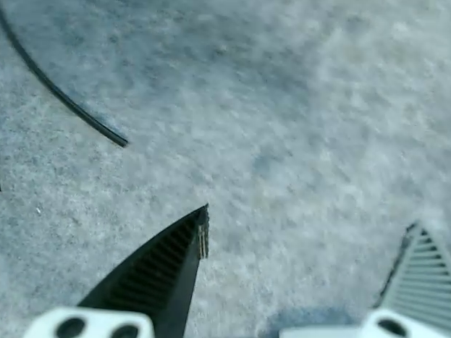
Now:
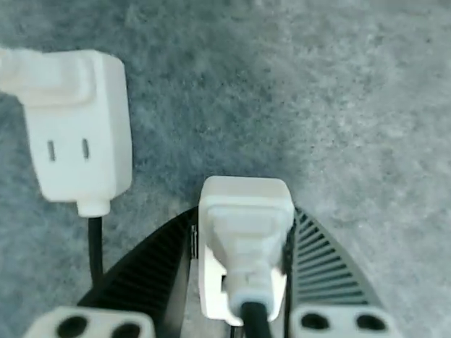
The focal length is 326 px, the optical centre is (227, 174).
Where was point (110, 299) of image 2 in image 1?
on the gripper
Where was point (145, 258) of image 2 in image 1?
on the gripper
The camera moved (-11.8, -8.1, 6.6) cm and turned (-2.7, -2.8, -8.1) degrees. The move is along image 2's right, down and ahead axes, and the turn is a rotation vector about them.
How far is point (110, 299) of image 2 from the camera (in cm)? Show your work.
Match in image 1: it moves with the camera, so can't triangulate
Depth ≈ 8.3 cm
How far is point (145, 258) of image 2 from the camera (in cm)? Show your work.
Match in image 1: it moves with the camera, so can't triangulate
Depth ≈ 10.0 cm
